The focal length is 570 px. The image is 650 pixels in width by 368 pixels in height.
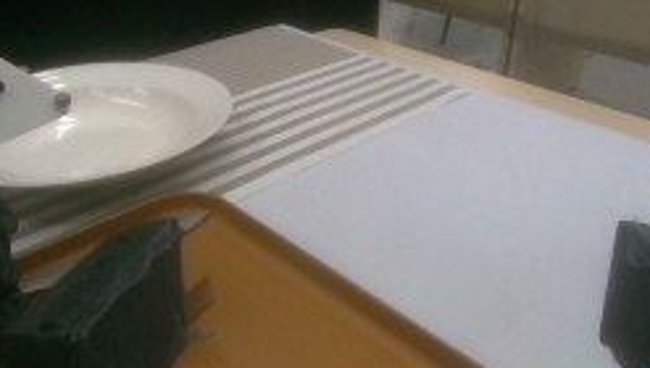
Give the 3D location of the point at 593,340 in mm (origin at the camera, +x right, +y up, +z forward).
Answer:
(133, -78, 276)

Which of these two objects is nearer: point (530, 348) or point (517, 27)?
point (530, 348)

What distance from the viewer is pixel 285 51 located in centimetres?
65.8

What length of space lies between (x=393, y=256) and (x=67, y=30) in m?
0.56

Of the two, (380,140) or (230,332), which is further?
(380,140)

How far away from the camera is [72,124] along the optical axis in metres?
0.47

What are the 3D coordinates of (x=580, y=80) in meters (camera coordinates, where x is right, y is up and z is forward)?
(0.633, 0.257, 1.409)

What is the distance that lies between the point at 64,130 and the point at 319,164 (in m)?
0.21

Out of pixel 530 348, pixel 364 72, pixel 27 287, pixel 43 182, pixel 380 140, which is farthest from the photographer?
pixel 364 72

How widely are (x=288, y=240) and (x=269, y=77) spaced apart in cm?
29.2

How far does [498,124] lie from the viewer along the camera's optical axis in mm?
493

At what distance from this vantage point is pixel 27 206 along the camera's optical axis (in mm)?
381

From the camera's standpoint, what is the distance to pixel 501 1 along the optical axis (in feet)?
4.81

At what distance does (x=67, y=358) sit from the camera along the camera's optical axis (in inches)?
2.38

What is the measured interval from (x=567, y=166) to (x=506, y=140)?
2.20 inches

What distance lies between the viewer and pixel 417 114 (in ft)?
1.67

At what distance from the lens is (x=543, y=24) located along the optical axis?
1411mm

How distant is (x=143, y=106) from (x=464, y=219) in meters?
0.28

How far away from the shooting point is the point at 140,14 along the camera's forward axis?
77.8 cm

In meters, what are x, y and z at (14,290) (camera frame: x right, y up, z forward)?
(-0.128, -0.044, 0.237)

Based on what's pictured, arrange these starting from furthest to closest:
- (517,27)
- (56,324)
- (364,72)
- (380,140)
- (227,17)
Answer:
(517,27) > (227,17) > (364,72) > (380,140) > (56,324)

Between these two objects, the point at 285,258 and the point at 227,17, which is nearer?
the point at 285,258

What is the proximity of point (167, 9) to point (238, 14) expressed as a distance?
13.3 cm
